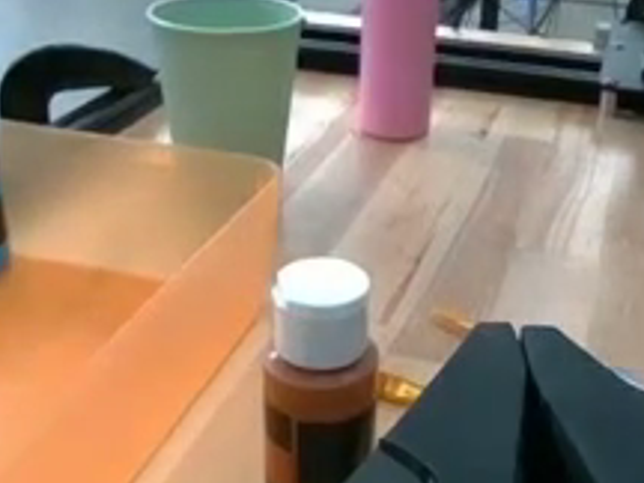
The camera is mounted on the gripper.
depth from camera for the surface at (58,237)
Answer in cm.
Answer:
48.1 cm
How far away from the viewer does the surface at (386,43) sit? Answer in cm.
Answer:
63.3 cm
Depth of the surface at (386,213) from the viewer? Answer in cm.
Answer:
50.6 cm
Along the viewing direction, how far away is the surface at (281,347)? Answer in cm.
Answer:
26.9 cm
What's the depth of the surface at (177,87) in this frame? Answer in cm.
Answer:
51.9 cm
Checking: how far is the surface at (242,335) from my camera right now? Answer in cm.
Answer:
40.7 cm
